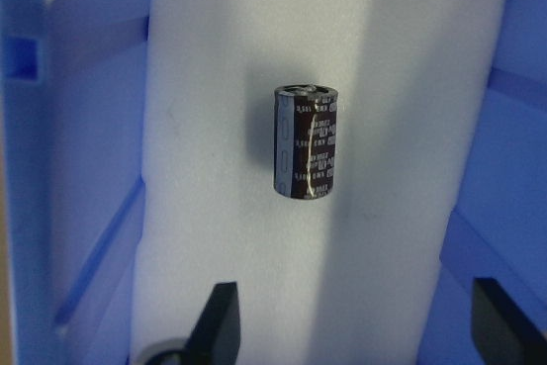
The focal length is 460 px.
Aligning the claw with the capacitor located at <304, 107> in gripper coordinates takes 1.9 centimetres left and 6.3 centimetres up.
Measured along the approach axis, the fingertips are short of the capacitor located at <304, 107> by 5.2 centimetres.
